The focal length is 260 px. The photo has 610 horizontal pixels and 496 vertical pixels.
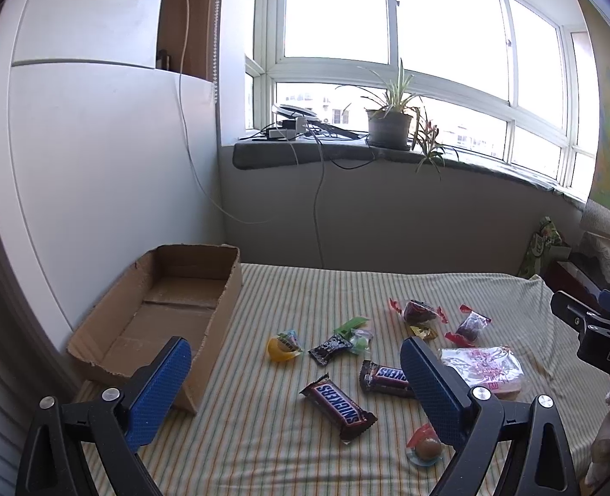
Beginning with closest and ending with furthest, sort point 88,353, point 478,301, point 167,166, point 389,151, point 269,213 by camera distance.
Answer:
point 88,353, point 478,301, point 167,166, point 389,151, point 269,213

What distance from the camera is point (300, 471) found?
167 millimetres

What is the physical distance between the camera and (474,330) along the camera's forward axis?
0.937 ft

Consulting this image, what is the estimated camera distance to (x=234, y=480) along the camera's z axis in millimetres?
152

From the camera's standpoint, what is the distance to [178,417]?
202 mm

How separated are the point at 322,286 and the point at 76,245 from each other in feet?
1.21

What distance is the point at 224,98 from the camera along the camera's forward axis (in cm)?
68.3

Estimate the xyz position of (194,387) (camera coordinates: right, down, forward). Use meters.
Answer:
(-0.104, 0.130, 0.206)

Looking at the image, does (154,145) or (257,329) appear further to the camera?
(154,145)

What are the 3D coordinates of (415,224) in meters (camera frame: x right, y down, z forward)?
(0.345, -0.076, 0.768)

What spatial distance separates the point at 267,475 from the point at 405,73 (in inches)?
66.56

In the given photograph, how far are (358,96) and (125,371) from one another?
5.134ft

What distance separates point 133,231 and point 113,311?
0.14 m

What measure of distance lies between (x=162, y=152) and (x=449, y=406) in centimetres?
54.2

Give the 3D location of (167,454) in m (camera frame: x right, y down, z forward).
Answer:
(-0.128, 0.191, 0.162)

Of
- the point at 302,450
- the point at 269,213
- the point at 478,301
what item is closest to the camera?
the point at 302,450

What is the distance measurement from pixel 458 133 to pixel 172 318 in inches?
67.53

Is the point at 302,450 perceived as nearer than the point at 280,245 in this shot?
Yes

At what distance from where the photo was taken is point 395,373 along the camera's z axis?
0.25 m

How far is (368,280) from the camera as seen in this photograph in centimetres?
43.8

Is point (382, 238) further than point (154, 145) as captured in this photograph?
Yes

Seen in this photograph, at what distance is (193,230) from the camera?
0.60m

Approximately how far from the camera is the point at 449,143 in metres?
1.35
